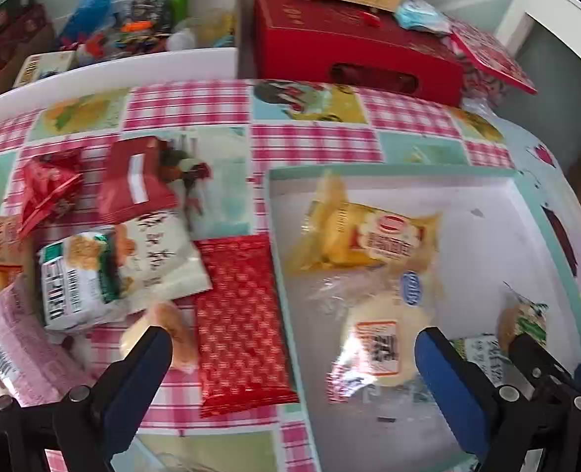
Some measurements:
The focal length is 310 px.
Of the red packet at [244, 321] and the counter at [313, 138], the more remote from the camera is the counter.
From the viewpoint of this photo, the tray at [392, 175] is 0.247 m away.
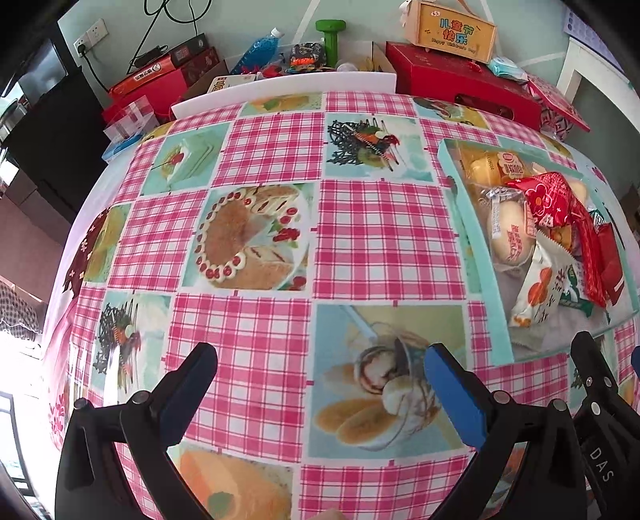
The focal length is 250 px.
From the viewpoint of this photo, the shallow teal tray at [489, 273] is 0.156 m away.
